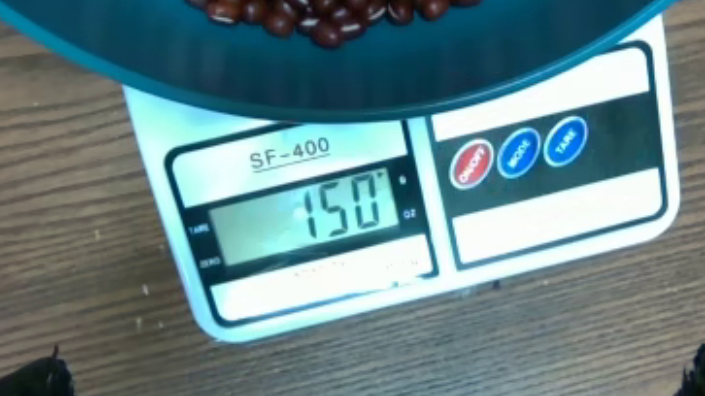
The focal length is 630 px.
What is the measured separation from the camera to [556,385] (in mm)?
213

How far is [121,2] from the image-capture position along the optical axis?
127 millimetres

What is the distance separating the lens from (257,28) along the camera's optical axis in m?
0.147

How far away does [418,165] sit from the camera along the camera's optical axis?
183 millimetres

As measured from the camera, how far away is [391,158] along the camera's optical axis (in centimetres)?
18.1

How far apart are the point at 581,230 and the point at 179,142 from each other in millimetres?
121

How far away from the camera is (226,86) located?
10.5cm

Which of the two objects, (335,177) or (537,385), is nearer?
(335,177)

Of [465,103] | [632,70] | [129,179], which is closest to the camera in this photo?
[465,103]

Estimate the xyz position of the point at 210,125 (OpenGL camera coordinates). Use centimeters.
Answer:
(-3.9, 2.0, -17.6)

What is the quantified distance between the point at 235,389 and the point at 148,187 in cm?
7.1

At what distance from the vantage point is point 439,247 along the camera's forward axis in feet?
0.621

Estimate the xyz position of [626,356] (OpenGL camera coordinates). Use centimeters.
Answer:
(9.4, -5.4, -21.2)

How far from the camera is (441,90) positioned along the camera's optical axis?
0.347 feet

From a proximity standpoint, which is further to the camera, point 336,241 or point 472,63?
point 336,241

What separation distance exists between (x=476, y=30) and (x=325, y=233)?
0.248 feet

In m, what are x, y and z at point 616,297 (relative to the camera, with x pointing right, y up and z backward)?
(0.089, -0.034, -0.209)

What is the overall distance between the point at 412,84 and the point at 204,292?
10.5 cm

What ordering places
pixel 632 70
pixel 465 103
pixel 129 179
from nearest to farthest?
pixel 465 103
pixel 632 70
pixel 129 179

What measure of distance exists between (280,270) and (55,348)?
0.261ft

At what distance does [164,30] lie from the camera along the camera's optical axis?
0.127m

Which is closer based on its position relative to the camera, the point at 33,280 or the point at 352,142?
the point at 352,142

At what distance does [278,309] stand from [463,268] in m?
0.057
